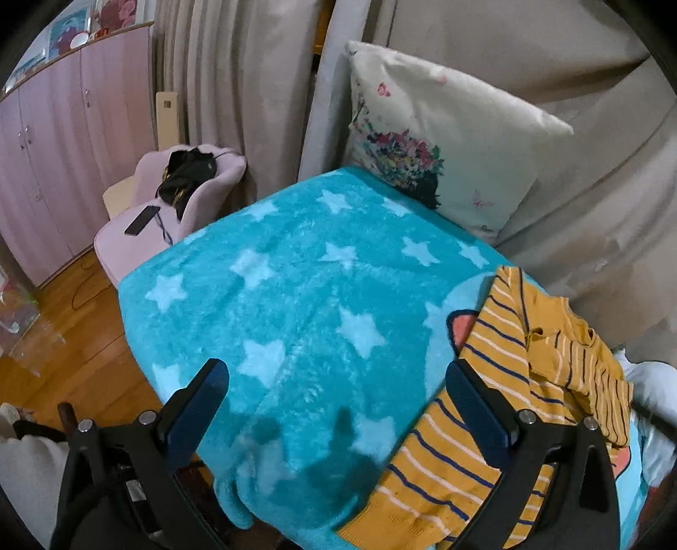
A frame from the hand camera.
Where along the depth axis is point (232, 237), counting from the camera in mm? about 315mm
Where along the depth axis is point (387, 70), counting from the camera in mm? about 294mm
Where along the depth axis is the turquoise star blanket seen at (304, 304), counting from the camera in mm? about 278mm
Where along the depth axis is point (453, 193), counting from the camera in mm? about 368mm
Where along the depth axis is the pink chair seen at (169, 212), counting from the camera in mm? about 772mm
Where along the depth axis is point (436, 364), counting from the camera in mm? about 261mm
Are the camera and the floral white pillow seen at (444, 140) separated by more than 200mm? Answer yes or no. yes
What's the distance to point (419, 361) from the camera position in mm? about 260mm
